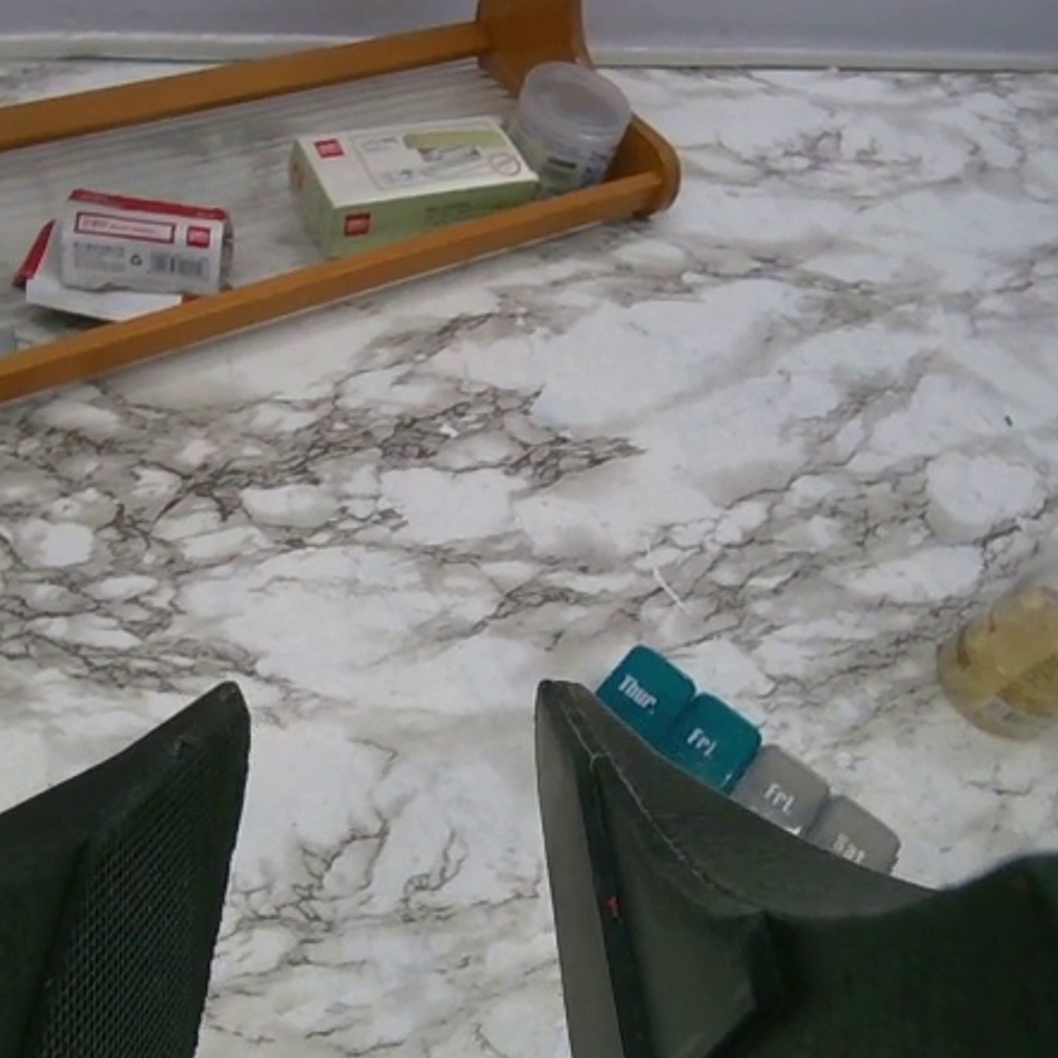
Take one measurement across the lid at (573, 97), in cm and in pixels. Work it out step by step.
Real size ≈ 5.8 cm
Endpoints: (527, 82), (629, 116)
Size in the image = √((629 - 527)² + (116 - 82)²) = 108 px
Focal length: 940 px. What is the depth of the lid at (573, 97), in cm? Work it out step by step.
Depth = focal length × real size / size in the image = 940 × 5.8 / 108 = 50.5 cm
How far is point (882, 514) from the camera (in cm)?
43.4
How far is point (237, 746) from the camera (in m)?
0.136
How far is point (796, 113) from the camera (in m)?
0.623
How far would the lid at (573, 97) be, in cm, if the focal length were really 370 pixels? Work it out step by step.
Depth = focal length × real size / size in the image = 370 × 5.8 / 108 = 19.9 cm
